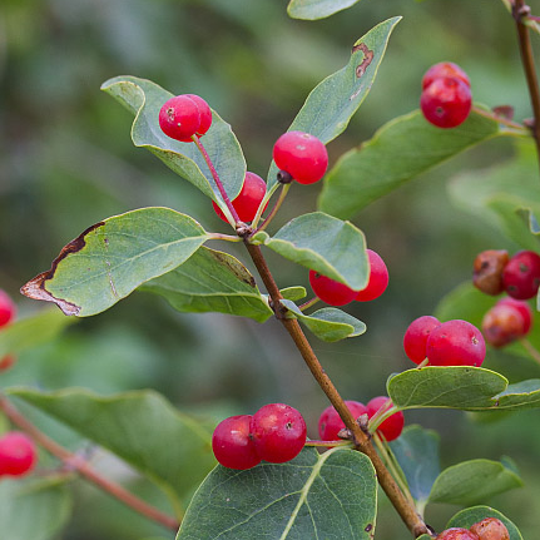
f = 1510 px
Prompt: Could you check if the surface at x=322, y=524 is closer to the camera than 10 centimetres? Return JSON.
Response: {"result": false}

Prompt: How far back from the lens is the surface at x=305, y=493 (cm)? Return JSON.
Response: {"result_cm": 22.3}

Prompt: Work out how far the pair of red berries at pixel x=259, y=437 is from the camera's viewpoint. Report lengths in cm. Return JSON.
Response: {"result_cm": 21.7}

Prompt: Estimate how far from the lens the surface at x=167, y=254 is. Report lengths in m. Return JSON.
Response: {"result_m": 0.209}

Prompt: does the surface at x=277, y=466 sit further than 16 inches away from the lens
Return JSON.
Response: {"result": false}

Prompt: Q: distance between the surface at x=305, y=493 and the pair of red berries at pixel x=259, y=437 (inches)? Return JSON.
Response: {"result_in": 0.5}

